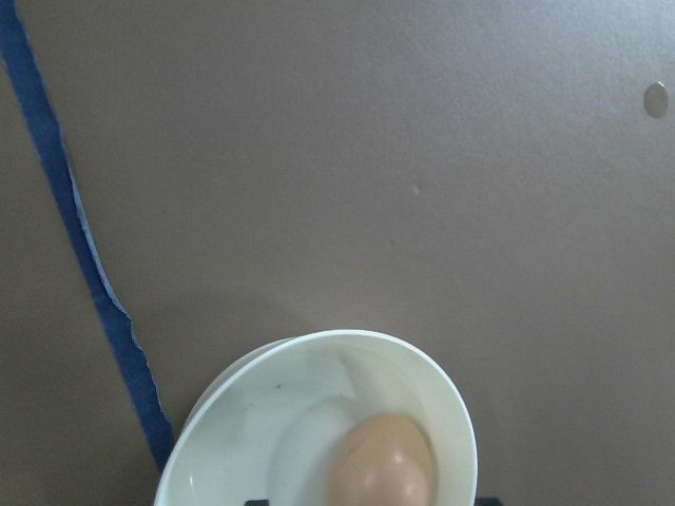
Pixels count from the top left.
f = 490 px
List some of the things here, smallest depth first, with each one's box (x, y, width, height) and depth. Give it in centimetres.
- blue tape strip: [0, 0, 173, 470]; 16.7 cm
- white bowl: [154, 330, 323, 176]; 20.6 cm

